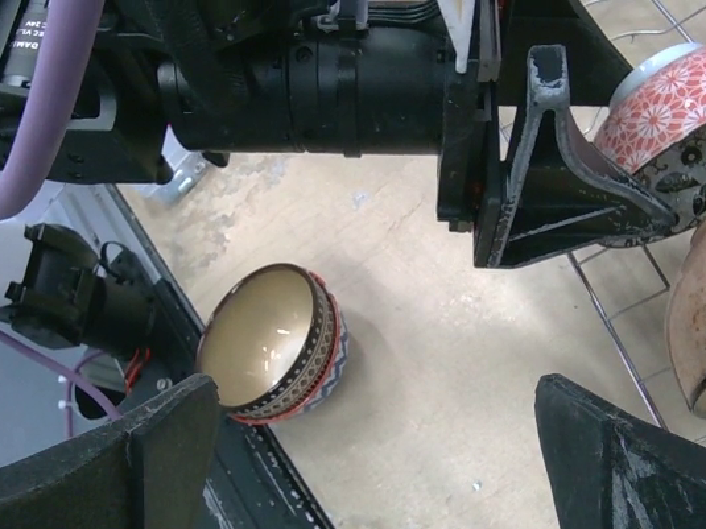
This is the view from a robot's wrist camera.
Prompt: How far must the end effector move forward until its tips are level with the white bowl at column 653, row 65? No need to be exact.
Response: 0.16 meters

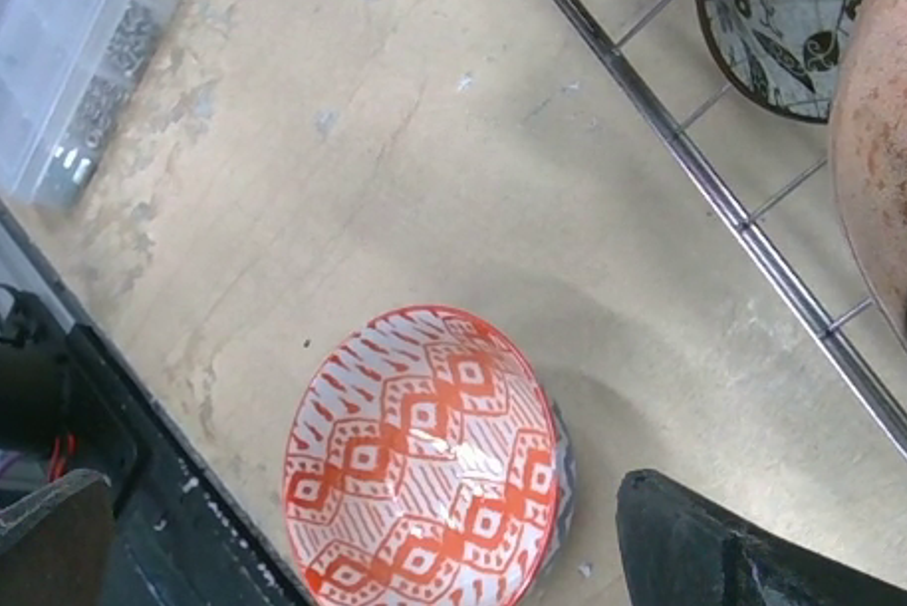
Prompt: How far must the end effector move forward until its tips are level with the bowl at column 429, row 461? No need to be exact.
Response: 0.11 meters

